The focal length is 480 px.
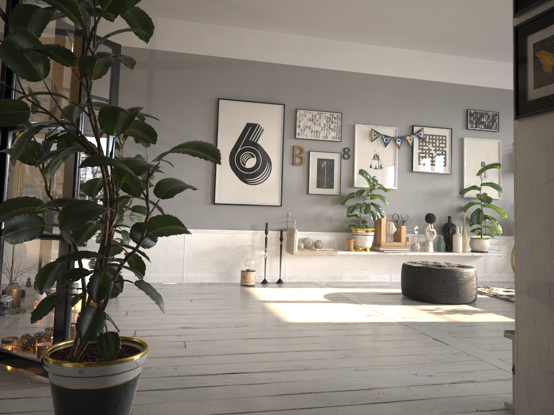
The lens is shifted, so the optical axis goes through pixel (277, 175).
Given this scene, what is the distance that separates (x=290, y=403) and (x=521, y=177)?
131cm

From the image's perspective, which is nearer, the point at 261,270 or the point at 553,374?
the point at 553,374

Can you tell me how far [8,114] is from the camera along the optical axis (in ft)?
5.81

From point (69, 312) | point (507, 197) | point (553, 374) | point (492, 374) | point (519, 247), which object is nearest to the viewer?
point (553, 374)

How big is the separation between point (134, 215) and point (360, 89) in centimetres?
317

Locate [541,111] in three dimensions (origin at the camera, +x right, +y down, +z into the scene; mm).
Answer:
(910, -218, 1645)

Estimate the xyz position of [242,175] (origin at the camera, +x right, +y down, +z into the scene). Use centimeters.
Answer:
(-40, 1, 558)

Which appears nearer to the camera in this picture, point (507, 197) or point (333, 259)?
point (333, 259)

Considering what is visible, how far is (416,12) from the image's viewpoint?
16.8 ft

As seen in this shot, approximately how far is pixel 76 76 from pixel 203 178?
10.6 feet

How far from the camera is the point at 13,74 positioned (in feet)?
8.40

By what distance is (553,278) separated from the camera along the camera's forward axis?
1585mm

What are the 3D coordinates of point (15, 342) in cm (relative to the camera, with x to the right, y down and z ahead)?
(-129, 83, 236)

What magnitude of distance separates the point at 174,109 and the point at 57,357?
13.2 ft

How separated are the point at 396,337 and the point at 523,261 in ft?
5.51

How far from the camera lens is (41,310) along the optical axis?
65.5 inches

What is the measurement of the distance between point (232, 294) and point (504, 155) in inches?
168

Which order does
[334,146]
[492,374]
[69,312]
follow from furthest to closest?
[334,146] > [492,374] > [69,312]

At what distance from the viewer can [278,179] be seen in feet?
18.7

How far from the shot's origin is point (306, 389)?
220cm

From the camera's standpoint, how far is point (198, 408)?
195 cm

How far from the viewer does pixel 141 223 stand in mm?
1828
